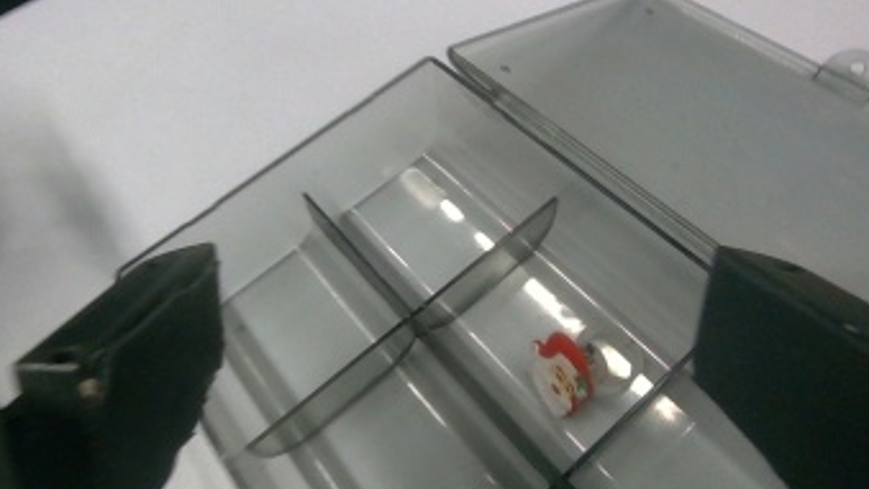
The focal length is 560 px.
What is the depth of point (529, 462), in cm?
15.8
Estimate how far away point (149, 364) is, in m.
0.068
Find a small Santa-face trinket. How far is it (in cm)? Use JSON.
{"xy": [562, 364], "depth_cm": 16.0}
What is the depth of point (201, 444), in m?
0.178
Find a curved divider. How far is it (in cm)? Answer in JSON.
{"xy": [339, 390], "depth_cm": 16.3}
